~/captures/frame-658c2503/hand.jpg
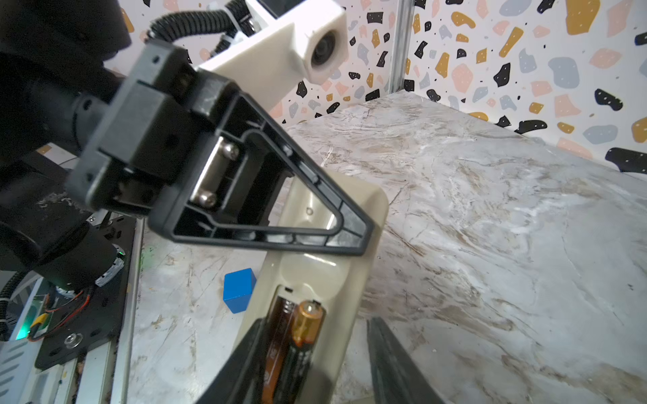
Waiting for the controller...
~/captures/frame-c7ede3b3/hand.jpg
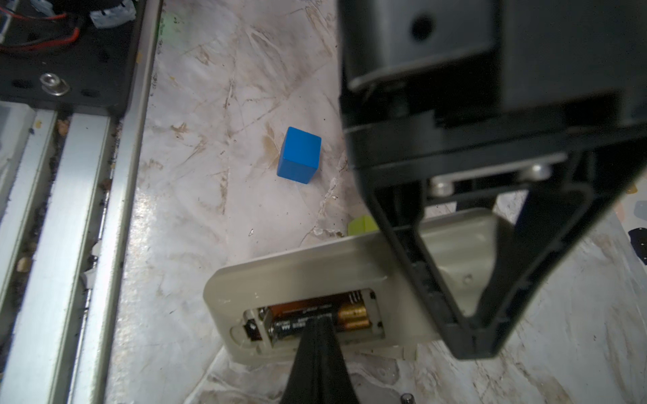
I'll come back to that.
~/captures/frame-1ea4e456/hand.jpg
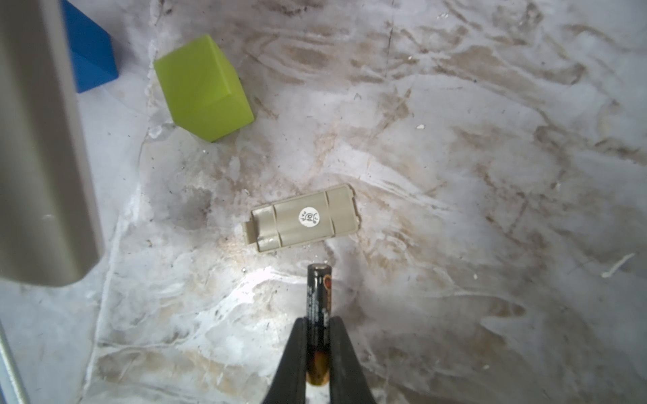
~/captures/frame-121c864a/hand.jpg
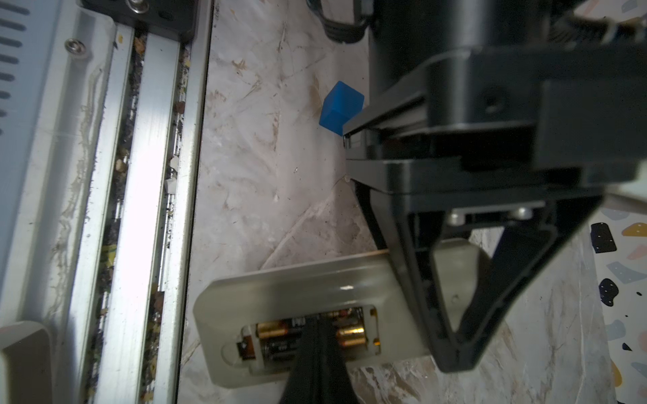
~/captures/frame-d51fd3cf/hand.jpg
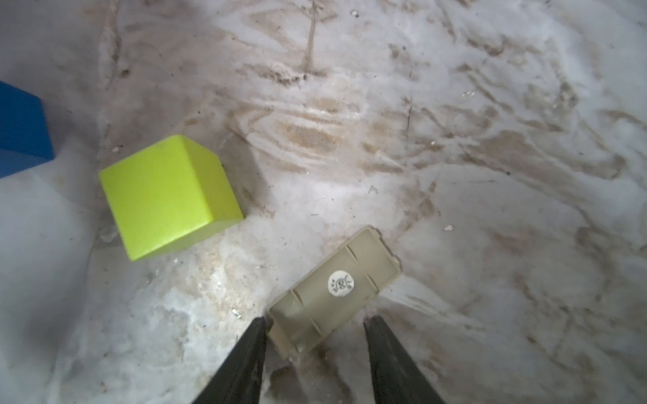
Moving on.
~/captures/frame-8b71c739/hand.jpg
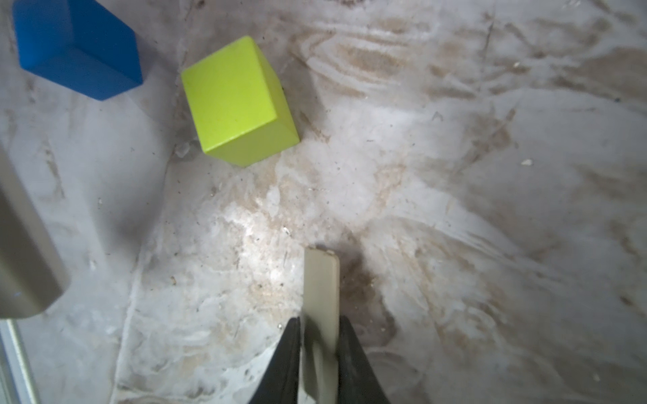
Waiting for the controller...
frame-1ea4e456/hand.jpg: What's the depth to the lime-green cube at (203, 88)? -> 10.2 centimetres
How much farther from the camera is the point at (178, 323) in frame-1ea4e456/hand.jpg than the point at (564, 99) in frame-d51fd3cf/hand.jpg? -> 2.1 centimetres
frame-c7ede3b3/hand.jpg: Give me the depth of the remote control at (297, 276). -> 9.1 centimetres
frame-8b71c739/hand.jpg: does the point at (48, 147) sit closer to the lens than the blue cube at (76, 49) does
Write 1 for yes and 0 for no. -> 0
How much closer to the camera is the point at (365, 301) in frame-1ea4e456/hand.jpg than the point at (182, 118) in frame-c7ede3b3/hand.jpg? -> 7.4 centimetres
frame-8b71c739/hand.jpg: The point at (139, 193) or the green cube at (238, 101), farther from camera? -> The point at (139, 193)
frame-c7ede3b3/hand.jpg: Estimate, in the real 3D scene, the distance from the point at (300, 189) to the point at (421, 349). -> 16.8 centimetres
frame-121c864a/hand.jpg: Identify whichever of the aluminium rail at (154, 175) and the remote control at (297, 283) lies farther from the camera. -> The aluminium rail
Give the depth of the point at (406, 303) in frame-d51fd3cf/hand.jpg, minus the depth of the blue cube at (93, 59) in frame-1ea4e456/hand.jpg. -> -2.8 centimetres
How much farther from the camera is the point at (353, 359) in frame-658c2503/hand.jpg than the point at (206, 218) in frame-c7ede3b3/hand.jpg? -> 3.9 centimetres
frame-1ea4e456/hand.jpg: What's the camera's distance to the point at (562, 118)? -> 11.5 centimetres
